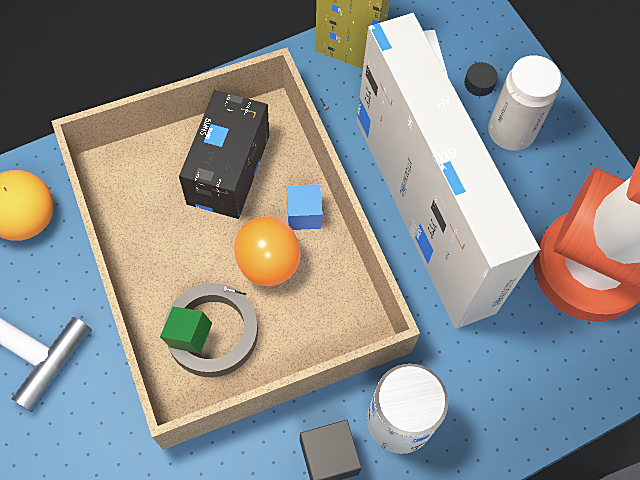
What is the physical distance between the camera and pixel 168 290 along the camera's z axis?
982mm

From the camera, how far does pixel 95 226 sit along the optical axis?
0.97 meters

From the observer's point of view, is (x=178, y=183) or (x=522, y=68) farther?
(x=178, y=183)

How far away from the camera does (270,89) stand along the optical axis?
3.583 feet

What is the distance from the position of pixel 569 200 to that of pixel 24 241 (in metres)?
0.68

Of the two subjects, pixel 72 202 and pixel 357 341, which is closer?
pixel 357 341

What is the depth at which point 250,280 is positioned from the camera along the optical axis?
951 millimetres

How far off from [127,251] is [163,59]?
3.436 ft

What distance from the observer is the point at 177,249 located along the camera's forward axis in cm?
100.3

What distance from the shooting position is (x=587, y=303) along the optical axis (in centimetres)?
95.5

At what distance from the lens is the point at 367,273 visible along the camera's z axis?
997 millimetres

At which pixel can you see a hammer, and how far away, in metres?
[42, 357], 0.923 metres

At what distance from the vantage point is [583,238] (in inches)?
34.28

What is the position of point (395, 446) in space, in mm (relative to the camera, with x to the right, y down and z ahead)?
(80, 218, 878)

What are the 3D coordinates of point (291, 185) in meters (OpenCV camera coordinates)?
(-0.036, -0.068, 1.042)

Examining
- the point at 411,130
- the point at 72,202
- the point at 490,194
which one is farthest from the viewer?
the point at 72,202

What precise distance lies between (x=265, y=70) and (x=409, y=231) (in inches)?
10.74

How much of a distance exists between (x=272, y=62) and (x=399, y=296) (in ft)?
1.13
